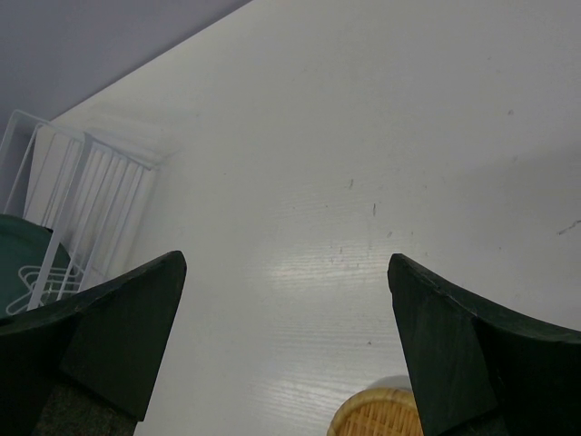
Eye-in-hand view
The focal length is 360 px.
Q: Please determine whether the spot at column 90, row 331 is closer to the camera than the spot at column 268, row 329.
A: Yes.
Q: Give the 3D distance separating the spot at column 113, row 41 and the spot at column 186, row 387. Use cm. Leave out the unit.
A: 54.3
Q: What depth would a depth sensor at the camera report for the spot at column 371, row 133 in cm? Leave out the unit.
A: 35.4
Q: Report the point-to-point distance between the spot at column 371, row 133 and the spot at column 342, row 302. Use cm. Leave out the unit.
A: 16.7
